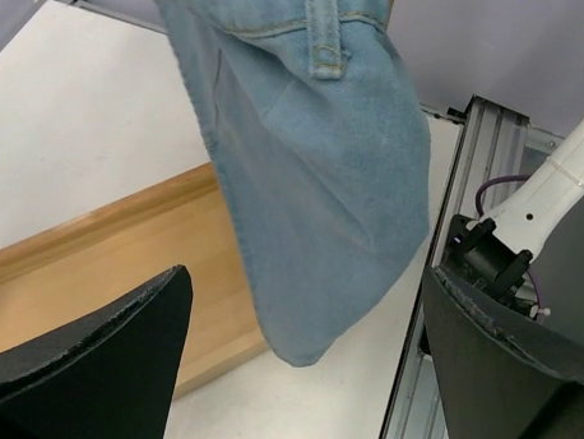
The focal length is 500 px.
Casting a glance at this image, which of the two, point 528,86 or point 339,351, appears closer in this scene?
point 339,351

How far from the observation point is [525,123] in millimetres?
747

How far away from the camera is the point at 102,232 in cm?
63.2

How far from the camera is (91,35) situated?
2.660 ft

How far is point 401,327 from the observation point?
23.67 inches

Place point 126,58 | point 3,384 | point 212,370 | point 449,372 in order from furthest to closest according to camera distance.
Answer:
point 126,58
point 212,370
point 449,372
point 3,384

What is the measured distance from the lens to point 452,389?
116 millimetres

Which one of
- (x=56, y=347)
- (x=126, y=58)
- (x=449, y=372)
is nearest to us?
(x=56, y=347)

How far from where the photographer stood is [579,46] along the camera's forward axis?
24.35 inches

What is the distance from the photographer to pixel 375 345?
0.591 metres

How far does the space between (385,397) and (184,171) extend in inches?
15.43

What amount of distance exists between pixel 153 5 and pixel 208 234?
1.386ft

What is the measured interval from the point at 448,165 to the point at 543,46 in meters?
0.199

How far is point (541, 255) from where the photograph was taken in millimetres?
648

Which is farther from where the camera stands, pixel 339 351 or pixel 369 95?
pixel 339 351

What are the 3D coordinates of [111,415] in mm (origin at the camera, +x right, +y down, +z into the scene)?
(-34, 37, 96)

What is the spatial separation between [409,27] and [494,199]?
27.4 centimetres

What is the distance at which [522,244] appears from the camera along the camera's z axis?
0.476 m

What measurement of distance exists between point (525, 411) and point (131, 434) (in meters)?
0.078

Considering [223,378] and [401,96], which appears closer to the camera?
[401,96]

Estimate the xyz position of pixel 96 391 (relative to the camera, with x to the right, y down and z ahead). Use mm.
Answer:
(-35, 30, 91)

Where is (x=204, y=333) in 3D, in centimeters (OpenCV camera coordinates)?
(-10.1, 13.3, 59.1)

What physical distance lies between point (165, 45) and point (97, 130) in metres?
0.184
